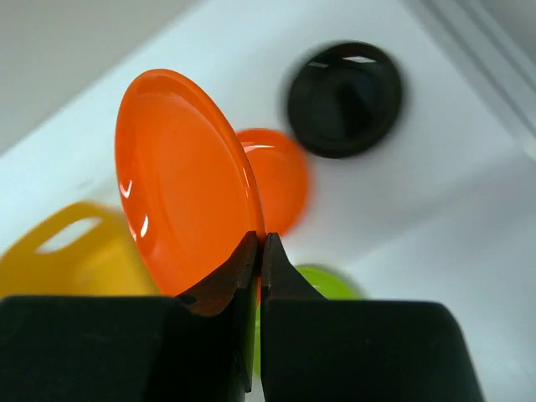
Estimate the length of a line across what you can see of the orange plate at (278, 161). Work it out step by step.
Actual size ≈ 12.5 cm
Edges: (266, 129), (294, 224)
Size in pixels = √((294 − 266)² + (224 − 129)²) = 99 px
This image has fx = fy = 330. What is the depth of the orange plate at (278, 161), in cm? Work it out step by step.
Distance from the camera = focal length × actual size ÷ size in pixels = 330 × 12.5 ÷ 99 = 41.7 cm
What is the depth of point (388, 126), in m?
0.38
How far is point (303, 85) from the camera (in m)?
0.42
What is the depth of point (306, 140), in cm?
40.5
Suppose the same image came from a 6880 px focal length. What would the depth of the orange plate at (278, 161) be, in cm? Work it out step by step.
Distance from the camera = focal length × actual size ÷ size in pixels = 6880 × 12.5 ÷ 99 = 868.7 cm
